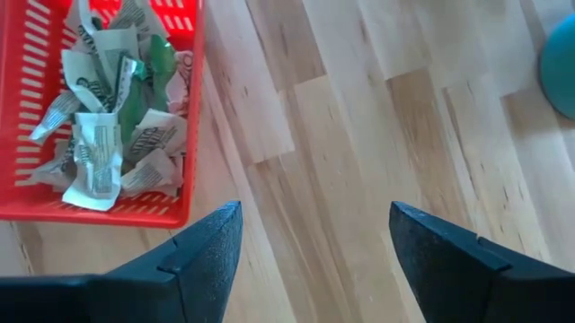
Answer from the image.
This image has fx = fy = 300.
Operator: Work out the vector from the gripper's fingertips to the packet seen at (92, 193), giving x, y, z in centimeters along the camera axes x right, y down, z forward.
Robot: (-13.5, 0.0, 7.4)
